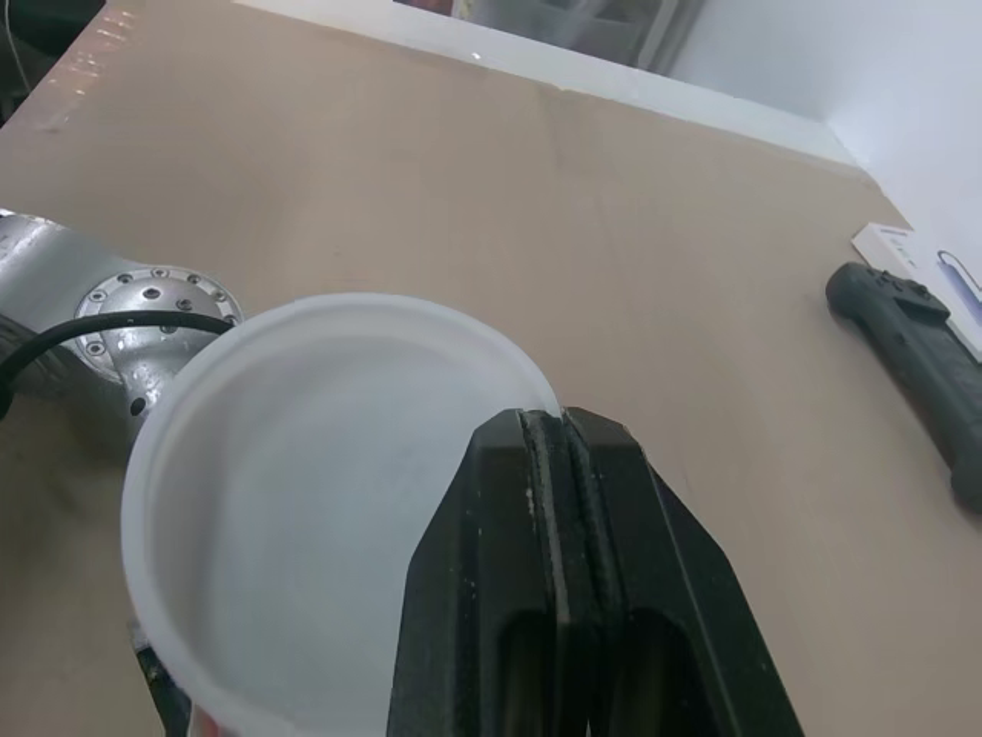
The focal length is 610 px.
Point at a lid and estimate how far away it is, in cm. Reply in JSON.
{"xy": [307, 507], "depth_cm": 9.7}
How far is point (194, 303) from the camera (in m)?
0.235
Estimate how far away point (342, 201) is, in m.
0.396
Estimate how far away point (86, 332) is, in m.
0.203
